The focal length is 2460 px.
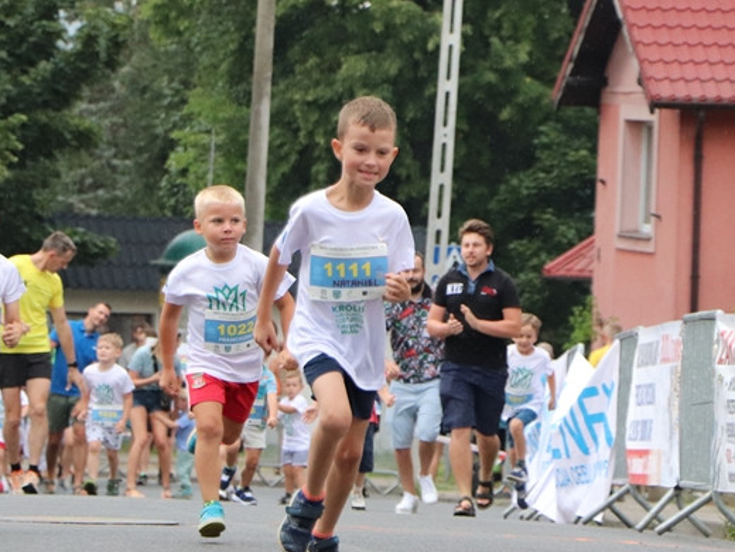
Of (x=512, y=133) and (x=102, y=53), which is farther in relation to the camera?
(x=512, y=133)

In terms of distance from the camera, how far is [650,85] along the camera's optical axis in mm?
37307

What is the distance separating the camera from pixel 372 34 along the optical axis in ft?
159

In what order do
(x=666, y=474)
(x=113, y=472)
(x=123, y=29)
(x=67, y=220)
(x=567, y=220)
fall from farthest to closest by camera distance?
(x=67, y=220) → (x=567, y=220) → (x=123, y=29) → (x=113, y=472) → (x=666, y=474)

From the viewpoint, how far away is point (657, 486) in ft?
51.5

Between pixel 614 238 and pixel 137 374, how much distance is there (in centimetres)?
1700

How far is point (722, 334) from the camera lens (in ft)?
48.1

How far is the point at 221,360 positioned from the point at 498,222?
39.5 meters

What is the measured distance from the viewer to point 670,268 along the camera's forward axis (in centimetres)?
3848

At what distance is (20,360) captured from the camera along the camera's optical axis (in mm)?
17815

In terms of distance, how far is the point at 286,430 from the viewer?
75.7ft

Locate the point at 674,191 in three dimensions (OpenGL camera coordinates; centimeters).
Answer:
(483, 132, -3857)

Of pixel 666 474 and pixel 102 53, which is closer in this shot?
pixel 666 474

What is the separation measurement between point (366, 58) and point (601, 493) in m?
31.0

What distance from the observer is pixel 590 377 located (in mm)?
17752

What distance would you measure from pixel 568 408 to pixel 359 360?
9262 mm

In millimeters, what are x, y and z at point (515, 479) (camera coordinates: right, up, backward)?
(1406, -1930, -23447)

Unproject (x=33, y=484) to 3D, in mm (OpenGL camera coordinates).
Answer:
(-2688, -1677, -19989)

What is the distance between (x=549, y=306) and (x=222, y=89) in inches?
335

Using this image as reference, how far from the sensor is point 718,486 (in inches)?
568

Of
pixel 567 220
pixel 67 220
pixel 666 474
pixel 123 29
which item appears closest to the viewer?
pixel 666 474

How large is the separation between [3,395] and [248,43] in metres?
34.0

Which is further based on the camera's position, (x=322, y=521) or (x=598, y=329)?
(x=598, y=329)
